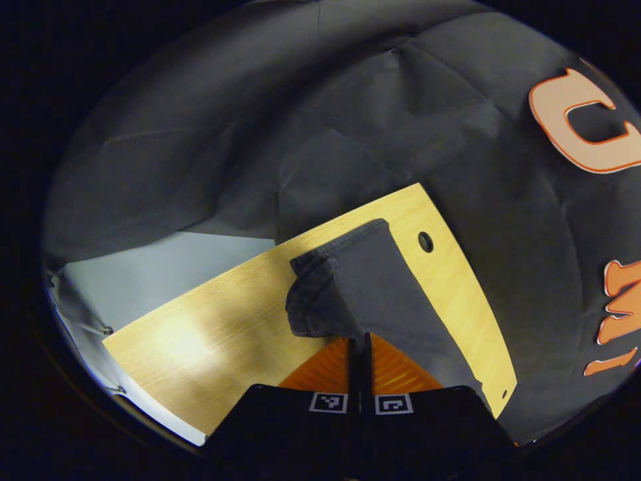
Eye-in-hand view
What's the camera depth reading for the wooden table @ 215,335?
=> The z-distance from the camera to the wooden table @ 215,335 is 20.3 centimetres.
Which lies at the greater depth: pixel 320,168 or pixel 364,232?
=> In this photo, of pixel 320,168 and pixel 364,232, the more distant one is pixel 320,168.
Which lies at the greater depth: pixel 346,288 or pixel 416,262?
=> Comparing how far pixel 346,288 and pixel 416,262 are from the camera, the farther is pixel 416,262.
